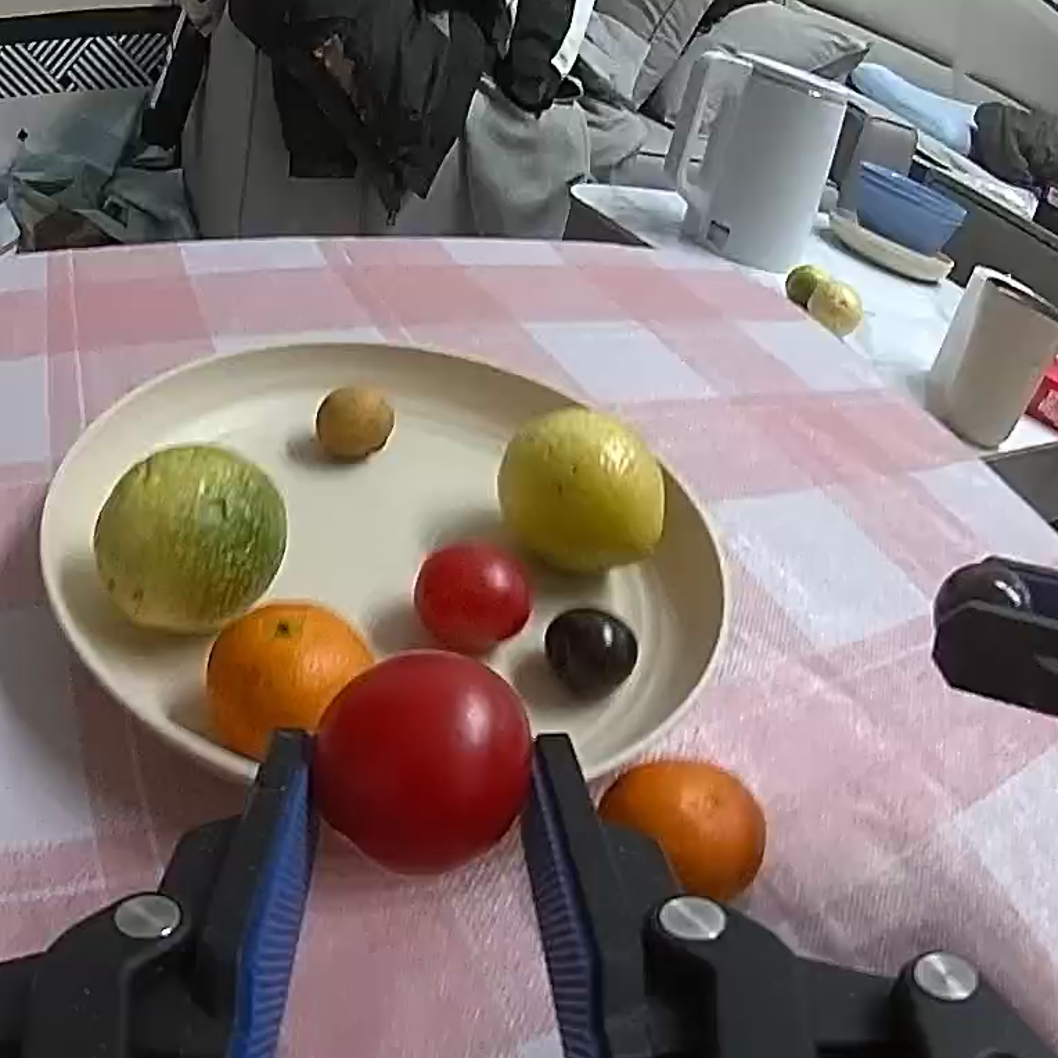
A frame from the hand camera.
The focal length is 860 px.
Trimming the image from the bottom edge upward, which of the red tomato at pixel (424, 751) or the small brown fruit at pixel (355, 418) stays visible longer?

The small brown fruit.

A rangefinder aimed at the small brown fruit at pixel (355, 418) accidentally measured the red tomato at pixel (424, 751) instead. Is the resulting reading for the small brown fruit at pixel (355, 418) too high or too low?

Too low.

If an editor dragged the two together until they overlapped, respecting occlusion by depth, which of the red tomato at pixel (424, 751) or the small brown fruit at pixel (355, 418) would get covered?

The small brown fruit.

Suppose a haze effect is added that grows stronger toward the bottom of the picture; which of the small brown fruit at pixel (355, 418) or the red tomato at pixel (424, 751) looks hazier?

The red tomato.

